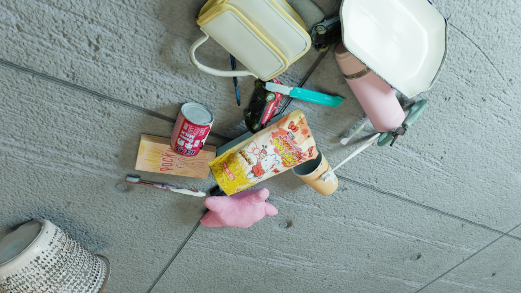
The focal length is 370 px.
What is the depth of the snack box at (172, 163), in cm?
79.6
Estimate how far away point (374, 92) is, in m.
0.677
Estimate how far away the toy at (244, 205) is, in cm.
92.0
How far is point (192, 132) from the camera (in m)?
0.695
